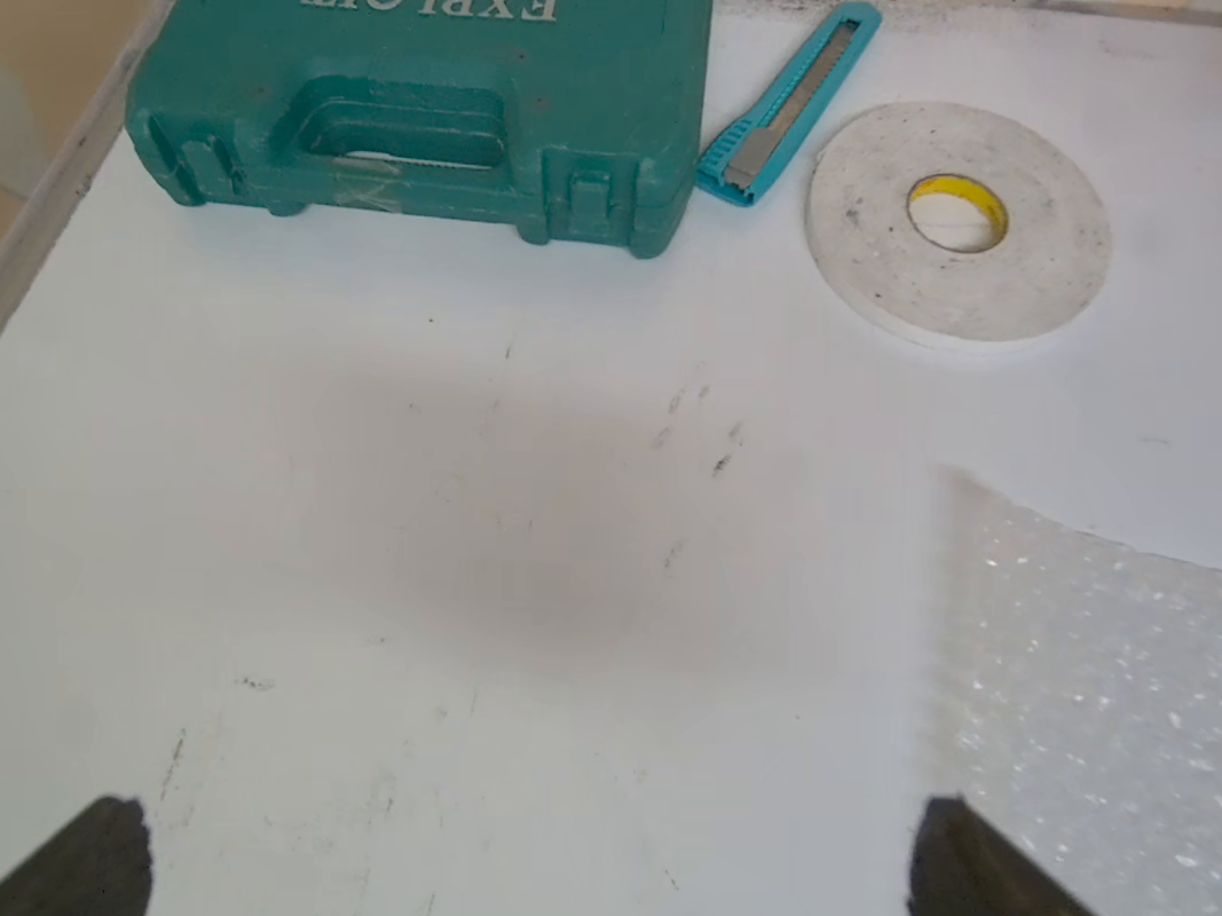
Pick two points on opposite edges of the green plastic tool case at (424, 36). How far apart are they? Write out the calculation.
Actual size: about 24.0 cm
Edge pixels: (172, 9), (705, 67)
Size in pixels = sqrt((705 - 172)^2 + (67 - 9)^2) = 536 px
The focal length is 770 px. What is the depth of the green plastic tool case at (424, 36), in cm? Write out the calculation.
Distance = focal length * actual size / size in pixels = 770 * 24.0 / 536 = 34.5 cm
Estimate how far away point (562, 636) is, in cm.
27.0
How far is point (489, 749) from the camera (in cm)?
25.5
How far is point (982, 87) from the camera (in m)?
0.377
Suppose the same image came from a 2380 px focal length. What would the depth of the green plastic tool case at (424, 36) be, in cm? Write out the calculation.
Distance = focal length * actual size / size in pixels = 2380 * 24.0 / 536 = 106.6 cm
